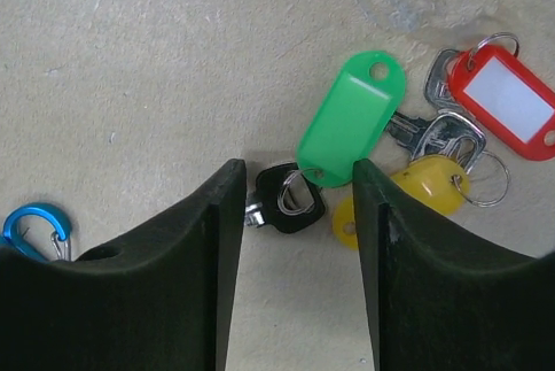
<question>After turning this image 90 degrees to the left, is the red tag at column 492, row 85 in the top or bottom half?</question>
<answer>Top.</answer>
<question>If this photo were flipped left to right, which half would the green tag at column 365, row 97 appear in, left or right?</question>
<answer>Left.</answer>
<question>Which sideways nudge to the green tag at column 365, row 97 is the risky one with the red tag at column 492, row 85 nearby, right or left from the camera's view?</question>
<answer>Right.</answer>
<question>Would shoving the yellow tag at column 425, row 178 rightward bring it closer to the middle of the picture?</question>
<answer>No.</answer>
